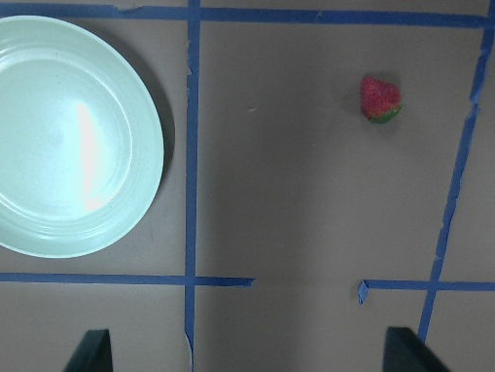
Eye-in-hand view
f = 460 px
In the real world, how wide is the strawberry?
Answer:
3.0 cm
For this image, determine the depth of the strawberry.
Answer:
36.1 cm
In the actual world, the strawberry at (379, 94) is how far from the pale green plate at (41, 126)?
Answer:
28.1 cm
